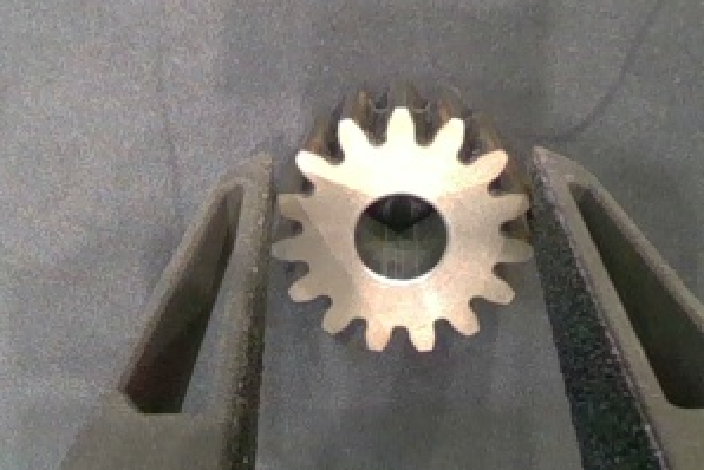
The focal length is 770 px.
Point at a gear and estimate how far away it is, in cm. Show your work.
Position in the image: (376, 260)
Opposite edges: (330, 298), (487, 141)
Size in pixels = sqrt((487 - 330)^2 + (298 - 141)^2) = 222 px
Physical size ≈ 3.6 cm
Depth = focal length * physical size / size in pixels = 770 * 3.6 / 222 = 12.5 cm
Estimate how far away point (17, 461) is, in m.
0.173
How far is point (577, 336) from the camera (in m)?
0.097
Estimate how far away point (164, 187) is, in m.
0.151
